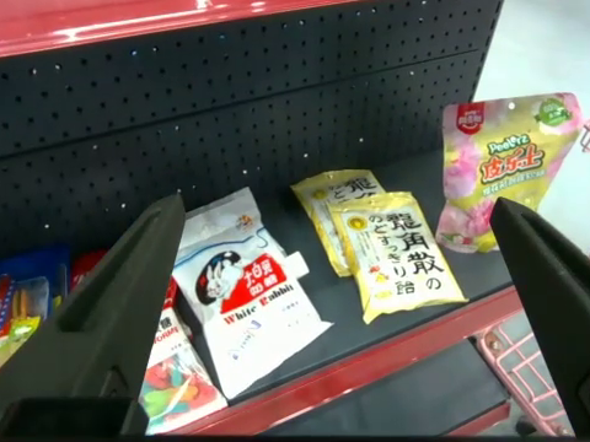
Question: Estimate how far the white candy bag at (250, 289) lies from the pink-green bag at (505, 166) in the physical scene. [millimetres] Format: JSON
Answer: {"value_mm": 338}

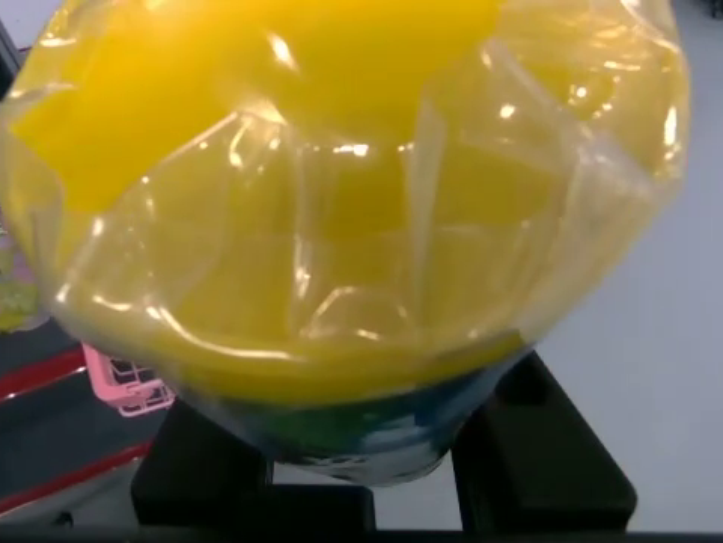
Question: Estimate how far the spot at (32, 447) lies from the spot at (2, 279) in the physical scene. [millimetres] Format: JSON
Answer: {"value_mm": 539}

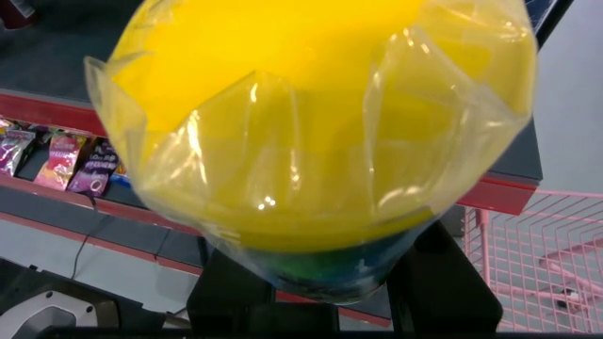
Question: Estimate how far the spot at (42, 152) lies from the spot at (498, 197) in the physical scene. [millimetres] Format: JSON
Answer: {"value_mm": 1157}

